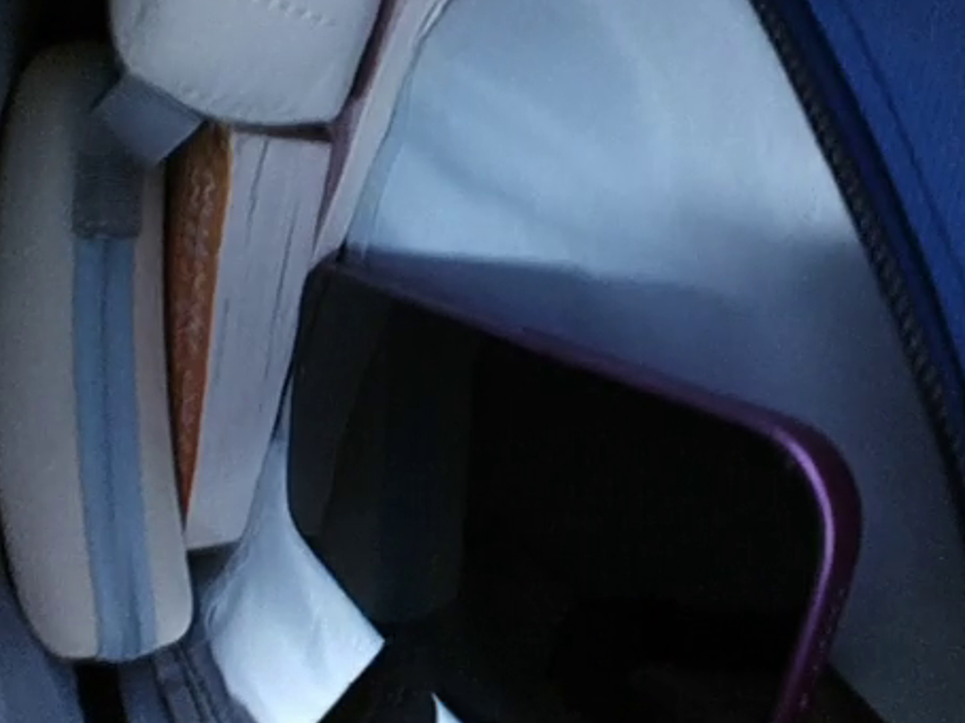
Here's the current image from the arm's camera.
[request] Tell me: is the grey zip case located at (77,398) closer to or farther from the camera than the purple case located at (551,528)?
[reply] farther
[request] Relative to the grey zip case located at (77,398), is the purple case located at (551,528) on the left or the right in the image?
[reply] right
